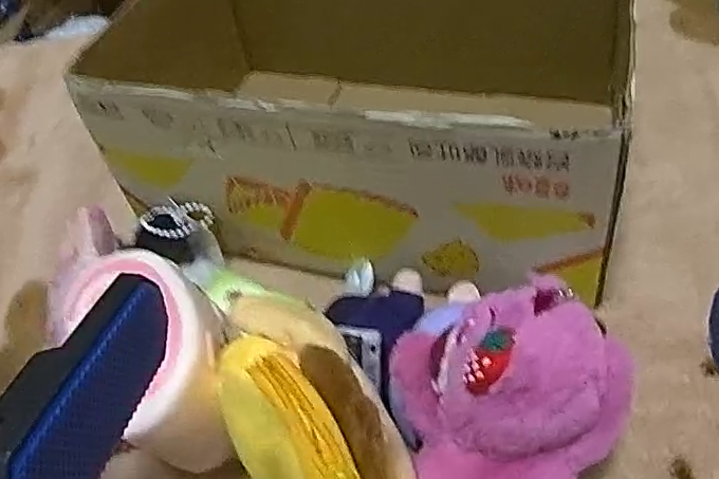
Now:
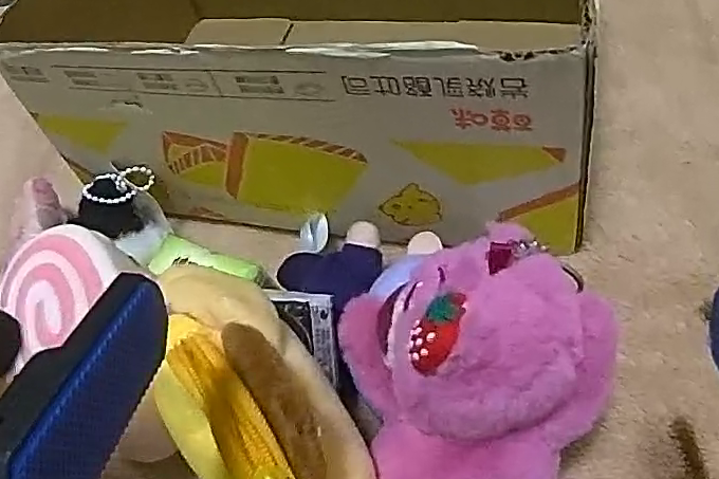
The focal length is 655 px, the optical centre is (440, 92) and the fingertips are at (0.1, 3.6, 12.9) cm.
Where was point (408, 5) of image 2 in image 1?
[450, 78]
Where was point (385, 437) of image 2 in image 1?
[425, 455]
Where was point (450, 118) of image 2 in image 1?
[500, 184]
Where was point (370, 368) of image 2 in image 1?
[418, 393]
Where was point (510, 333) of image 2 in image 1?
[550, 363]
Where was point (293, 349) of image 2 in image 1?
[356, 371]
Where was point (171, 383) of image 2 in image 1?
[249, 392]
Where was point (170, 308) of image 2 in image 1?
[242, 326]
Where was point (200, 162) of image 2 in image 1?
[260, 205]
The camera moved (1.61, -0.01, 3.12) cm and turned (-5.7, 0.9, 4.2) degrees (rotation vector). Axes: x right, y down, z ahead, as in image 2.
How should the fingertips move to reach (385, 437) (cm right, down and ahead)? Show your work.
Same point in image 1: (425, 455)
Lens distortion: too large to triangulate
Depth ≈ 16.3 cm
Right of the camera ≈ -1.5 cm
Down from the camera ≈ 9.5 cm
Offset = (right, down, depth) − fingertips = (-1.5, 9.5, 16.3) − (0.1, 3.6, 12.9) = (-1.6, 5.9, 3.4) cm
Would closing now pinch that exact spot? no
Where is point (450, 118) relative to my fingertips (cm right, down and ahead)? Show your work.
Same point in image 1: (500, 184)
Lens distortion: small
Without the rotation = (500, 184) rotated by (5.7, -0.9, -4.2) degrees = (493, 114)
Parallax in x = 493 − 450 = 43 px
Pixels from centre = 493 − 440 = 53 px
Depth = (focal length × move right − pixels from centre × move ahead) ÷ parallax = (655 × 1.61 − 53 × 3.12) ÷ 43 = (1054.55 − 165.36) ÷ 43 = 889.19 ÷ 43 = 20.7 cm
Right of the camera = (x − centre x) × depth ÷ focal length = (450 − 440) × 20.7 ÷ 655 = 0.3 cm
Down from the camera = (y − centre y) × depth ÷ focal length = (118 − 92) × 20.7 ÷ 655 = 0.8 cm
Offset = (right, down, depth) − fingertips = (0.3, 0.8, 20.7) − (0.1, 3.6, 12.9) = (0.2, -2.8, 7.8) cm
Would closing now pinch that exact spot? no
